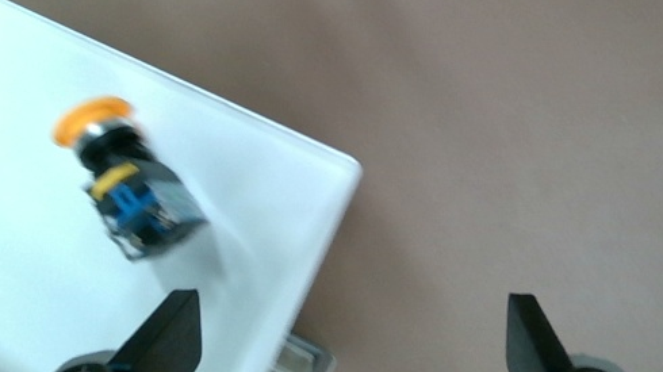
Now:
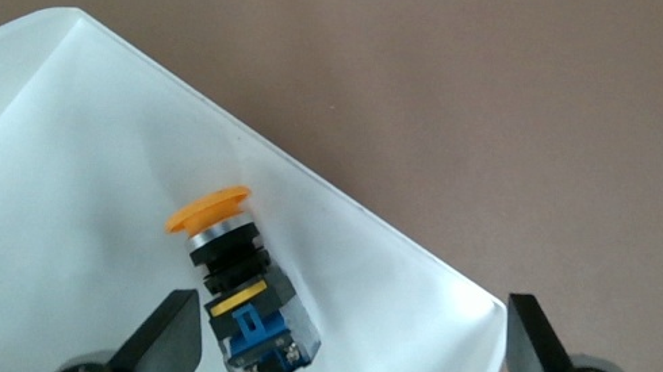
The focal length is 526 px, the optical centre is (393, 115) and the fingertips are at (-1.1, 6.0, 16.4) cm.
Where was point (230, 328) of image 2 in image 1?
[109, 205]
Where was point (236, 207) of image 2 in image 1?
[111, 115]
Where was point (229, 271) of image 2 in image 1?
[105, 161]
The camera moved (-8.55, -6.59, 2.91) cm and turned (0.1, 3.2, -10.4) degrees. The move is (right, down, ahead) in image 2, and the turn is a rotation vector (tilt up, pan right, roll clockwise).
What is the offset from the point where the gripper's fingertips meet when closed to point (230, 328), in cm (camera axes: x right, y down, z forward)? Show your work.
Same point in image 1: (109, 205)
Lens distortion: small
Corrected for the turn = (109, 205) rotated by (-0.1, -3.2, 10.4) degrees = (58, 152)
Disparity in y = 152 - 328 = -176 px
Pixels from centre = 152 - 115 = 37 px
Depth = (focal length × move down - pixels from centre × move ahead) / disparity = (526 × (-6.59) - 37 × 2.91) / (-176) = (-3466.34 - 107.67) / (-176) = -3574.01 / (-176) = 20.3 cm
Right of the camera = (x - centre x) × depth / focal length = (230 - 393) × 20.3 / 526 = -6.3 cm
Down from the camera = (y - centre y) × depth / focal length = (328 - 115) × 20.3 / 526 = 8.2 cm
From the fingertips = (right, down, depth) - fingertips = (-6.3, 8.2, 20.3) - (-1.1, 6.0, 16.4) = (-5.2, 2.2, 3.9) cm
Would the fingertips close on that exact spot? no
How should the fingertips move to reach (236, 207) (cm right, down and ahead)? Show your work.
Same point in image 1: (111, 115)
Lens distortion: small
Corrected for the turn = (111, 115) rotated by (-0.1, -3.2, 10.4) degrees = (77, 61)
Disparity in x = 77 - 236 = -159 px
Pixels from centre = 77 - 393 = -316 px
Depth = (focal length × move right - pixels from centre × move ahead) / disparity = (526 × (-8.55) - (-316) × 2.91) / (-159) = (-4497.3 - (-919.56)) / (-159) = -3577.74 / (-159) = 22.5 cm
Right of the camera = (x - centre x) × depth / focal length = (236 - 393) × 22.5 / 526 = -6.7 cm
Down from the camera = (y - centre y) × depth / focal length = (207 - 115) × 22.5 / 526 = 3.9 cm
From the fingertips = (right, down, depth) - fingertips = (-6.7, 3.9, 22.5) - (-1.1, 6.0, 16.4) = (-5.6, -2.1, 6.1) cm
Would the fingertips close on that exact spot? no
